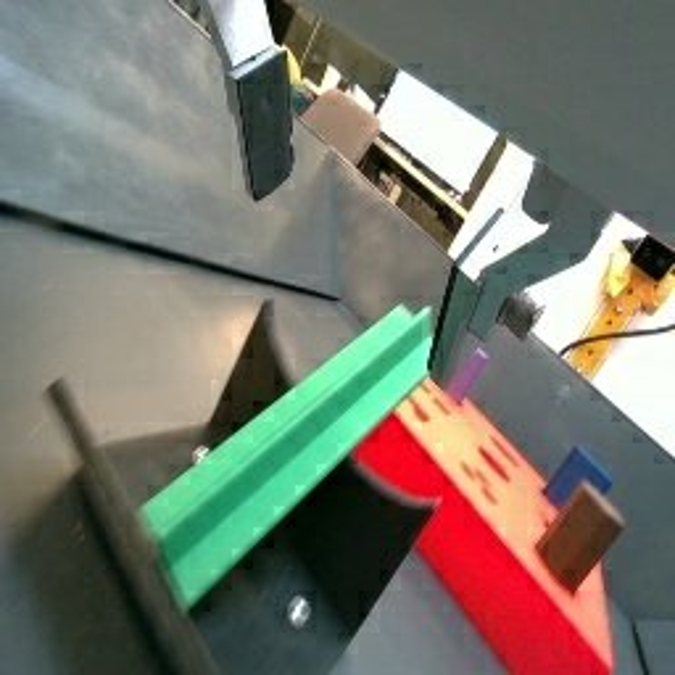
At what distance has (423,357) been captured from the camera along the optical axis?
8.35 inches

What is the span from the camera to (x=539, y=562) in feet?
0.930

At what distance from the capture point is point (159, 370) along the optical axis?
0.855 feet

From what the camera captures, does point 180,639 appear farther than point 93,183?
No

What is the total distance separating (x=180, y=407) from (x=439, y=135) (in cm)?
269.0

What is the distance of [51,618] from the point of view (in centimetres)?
13.5

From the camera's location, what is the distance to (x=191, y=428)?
230 mm

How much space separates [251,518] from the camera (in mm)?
155

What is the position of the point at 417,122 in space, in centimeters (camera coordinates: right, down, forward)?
(58.1, -106.5, 270.8)

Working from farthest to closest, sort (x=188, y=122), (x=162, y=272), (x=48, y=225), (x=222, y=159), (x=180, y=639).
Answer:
(x=222, y=159)
(x=188, y=122)
(x=162, y=272)
(x=48, y=225)
(x=180, y=639)

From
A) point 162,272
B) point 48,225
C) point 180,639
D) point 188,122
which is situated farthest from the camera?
point 188,122

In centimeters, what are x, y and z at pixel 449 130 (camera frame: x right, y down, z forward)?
(75.7, -98.3, 259.4)

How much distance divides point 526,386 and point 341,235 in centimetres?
33.3

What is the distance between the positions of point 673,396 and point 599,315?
0.697 ft

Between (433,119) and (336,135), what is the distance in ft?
3.412

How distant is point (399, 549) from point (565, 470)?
30.1 cm

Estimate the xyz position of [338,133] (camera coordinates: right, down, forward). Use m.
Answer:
(0.041, -0.716, 1.917)

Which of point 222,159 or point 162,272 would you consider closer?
point 162,272

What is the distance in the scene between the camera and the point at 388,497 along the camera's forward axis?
0.189 meters

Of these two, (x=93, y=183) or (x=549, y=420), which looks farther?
(x=549, y=420)

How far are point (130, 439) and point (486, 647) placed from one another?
245 millimetres

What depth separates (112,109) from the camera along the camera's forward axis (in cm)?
34.3

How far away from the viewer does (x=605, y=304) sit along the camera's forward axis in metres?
0.580
